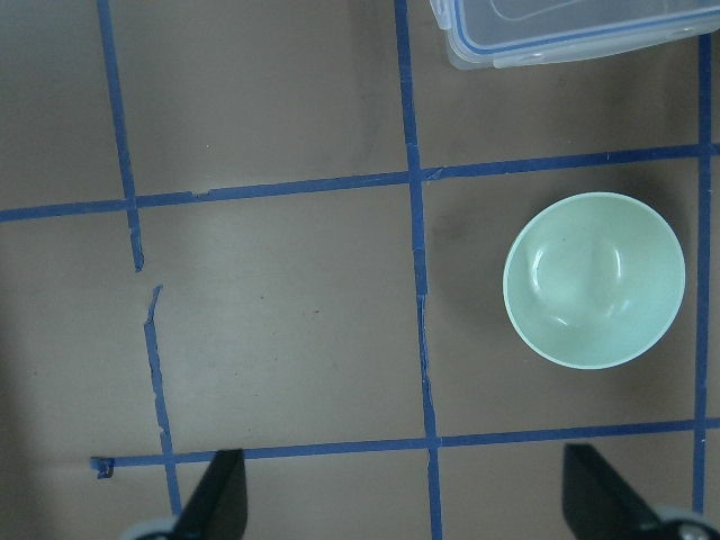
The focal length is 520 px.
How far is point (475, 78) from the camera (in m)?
0.426
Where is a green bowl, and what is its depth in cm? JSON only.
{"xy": [593, 278], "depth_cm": 44.0}
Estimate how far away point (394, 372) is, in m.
0.469
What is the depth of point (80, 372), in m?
0.483
